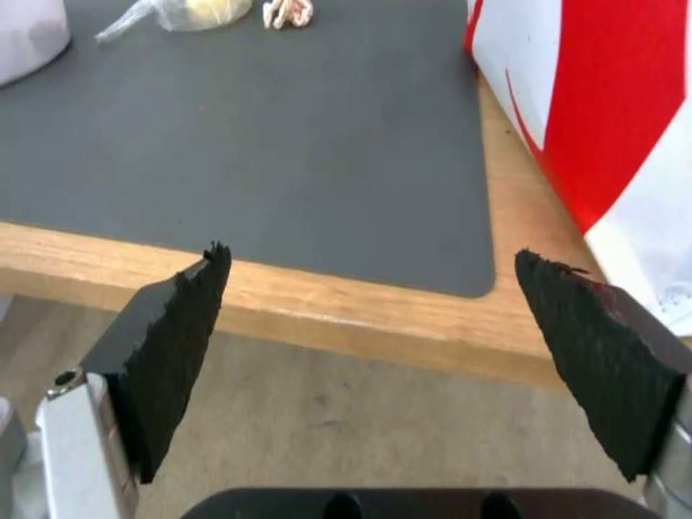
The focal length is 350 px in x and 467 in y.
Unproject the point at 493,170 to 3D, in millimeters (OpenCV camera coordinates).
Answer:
(111, -50, 263)

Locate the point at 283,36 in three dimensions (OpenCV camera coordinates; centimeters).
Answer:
(-7.4, -19.7, 41.1)

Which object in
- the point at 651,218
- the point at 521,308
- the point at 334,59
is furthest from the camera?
the point at 334,59

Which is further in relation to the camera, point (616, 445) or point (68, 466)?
point (616, 445)

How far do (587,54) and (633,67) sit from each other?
0.02 m

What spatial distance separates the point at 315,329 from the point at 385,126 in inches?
6.28

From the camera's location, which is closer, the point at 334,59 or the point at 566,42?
the point at 566,42

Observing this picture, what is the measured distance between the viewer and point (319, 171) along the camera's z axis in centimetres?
26.7

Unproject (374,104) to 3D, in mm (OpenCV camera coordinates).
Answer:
(25, -106, 318)

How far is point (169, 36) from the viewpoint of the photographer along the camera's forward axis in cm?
41.6

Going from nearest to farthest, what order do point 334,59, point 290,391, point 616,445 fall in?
point 616,445, point 334,59, point 290,391

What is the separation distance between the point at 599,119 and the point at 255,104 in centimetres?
26.7

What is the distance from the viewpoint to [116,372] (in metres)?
0.07

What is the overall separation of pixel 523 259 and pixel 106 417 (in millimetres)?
127

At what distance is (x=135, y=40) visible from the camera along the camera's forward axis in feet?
1.34

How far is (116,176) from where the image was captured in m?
0.27

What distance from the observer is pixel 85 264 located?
0.737 feet

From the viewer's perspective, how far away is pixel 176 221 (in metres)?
0.24

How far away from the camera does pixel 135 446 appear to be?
0.08 meters

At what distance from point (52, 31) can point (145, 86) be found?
0.473ft

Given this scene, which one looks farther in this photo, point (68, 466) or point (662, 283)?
point (662, 283)

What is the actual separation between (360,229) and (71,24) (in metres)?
0.47

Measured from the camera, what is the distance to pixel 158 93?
0.34 metres
